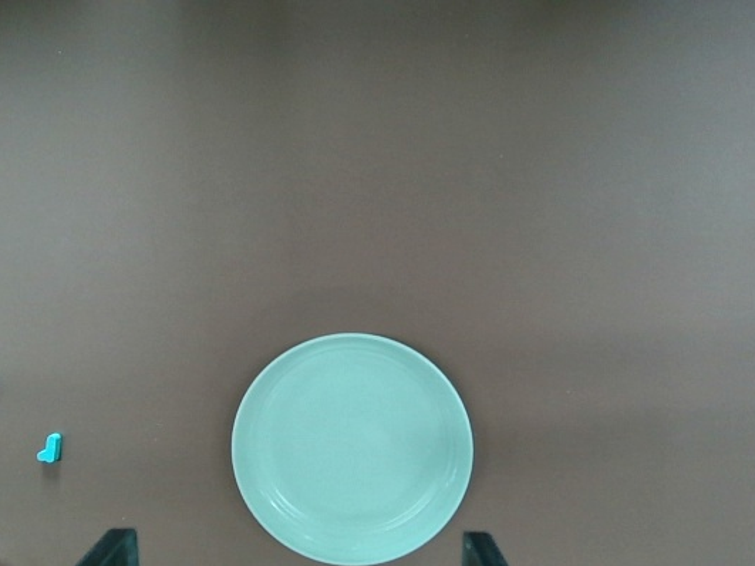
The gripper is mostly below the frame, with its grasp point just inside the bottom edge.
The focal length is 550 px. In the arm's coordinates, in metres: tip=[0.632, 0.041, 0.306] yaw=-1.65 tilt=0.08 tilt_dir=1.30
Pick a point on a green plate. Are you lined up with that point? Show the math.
Green plate: at (353, 451)
Where the gripper would land: (353, 377)
Gap right in the image ~ -0.001 m
Gap up in the image ~ -0.064 m
Image right, in the arm's axes = (cos(yaw), sin(yaw)) = (cos(-1.65), sin(-1.65)) = (-0.079, -0.997)
Image up, in the arm's axes = (-sin(yaw), cos(yaw)) = (0.997, -0.079)
Move = gap right * image right + gap up * image up = -0.001 * (-0.079, -0.997) + (-0.064) * (0.997, -0.079) = (-0.064, 0.006) m
Goal = tip + move = (0.632, 0.041) + (-0.064, 0.006) = (0.568, 0.047) m
Distance to move = sqrt((-0.064)**2 + 0.006**2) = 0.064 m
Lined up (within 0.02 m)? 0.064 >= 0.02, so no
